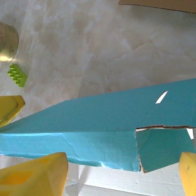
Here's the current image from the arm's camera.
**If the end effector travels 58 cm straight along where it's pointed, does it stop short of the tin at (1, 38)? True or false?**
false

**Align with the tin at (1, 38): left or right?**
left

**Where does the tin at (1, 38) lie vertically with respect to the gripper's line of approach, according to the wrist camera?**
4.0 cm up

